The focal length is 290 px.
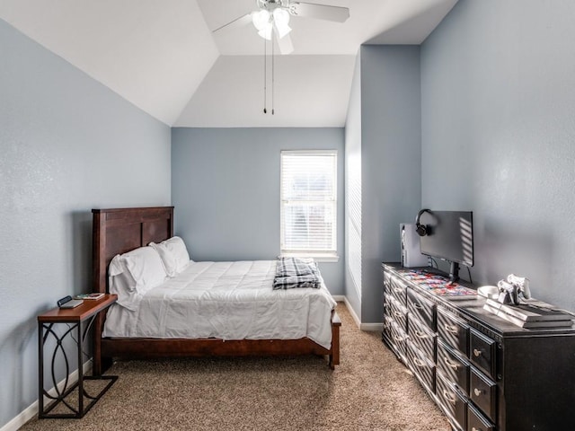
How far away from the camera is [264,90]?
388 cm

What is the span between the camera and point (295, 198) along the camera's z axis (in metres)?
4.44

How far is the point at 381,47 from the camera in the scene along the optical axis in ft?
10.7

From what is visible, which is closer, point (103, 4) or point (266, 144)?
point (103, 4)

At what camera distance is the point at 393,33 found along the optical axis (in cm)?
305

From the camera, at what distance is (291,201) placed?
4.44m

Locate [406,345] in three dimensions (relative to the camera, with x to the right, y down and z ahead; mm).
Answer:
(1008, 1100, 2482)

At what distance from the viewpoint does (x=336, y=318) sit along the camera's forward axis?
253 centimetres

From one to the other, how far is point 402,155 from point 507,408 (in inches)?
97.1

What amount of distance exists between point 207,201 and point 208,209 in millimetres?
121

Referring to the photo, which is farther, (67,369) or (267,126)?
(267,126)

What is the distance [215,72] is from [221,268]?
8.07ft

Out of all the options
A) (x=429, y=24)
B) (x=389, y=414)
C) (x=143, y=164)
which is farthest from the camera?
(x=143, y=164)

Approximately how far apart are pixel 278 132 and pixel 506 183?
301cm

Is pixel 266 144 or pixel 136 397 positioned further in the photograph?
pixel 266 144

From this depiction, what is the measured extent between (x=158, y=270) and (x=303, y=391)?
5.87 ft

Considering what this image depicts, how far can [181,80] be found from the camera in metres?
3.47

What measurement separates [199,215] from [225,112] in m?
1.53

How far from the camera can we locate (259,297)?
8.38ft

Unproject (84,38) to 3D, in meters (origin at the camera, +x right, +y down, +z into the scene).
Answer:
(-1.51, -1.32, 2.19)

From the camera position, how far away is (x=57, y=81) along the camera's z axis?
85.4 inches

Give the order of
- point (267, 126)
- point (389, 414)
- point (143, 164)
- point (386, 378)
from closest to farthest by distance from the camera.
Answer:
1. point (389, 414)
2. point (386, 378)
3. point (143, 164)
4. point (267, 126)

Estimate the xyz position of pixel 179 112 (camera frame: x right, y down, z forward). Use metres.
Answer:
(-1.50, -1.43, 4.07)
